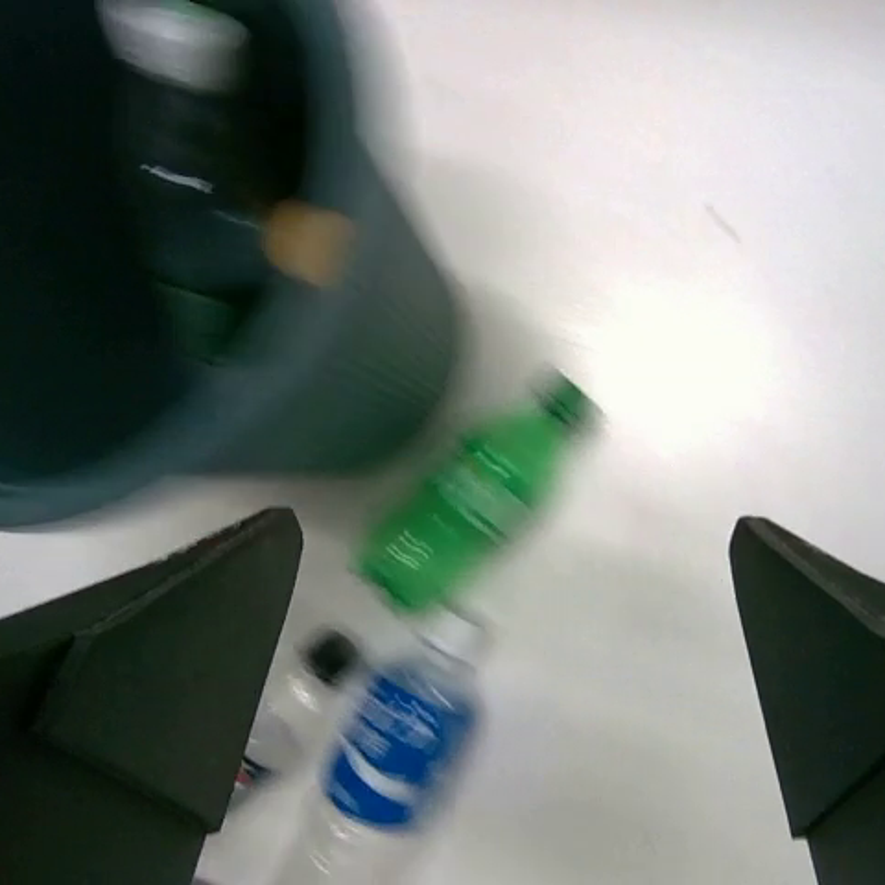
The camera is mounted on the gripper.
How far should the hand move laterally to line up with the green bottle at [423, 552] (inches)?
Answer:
2.4 inches left.
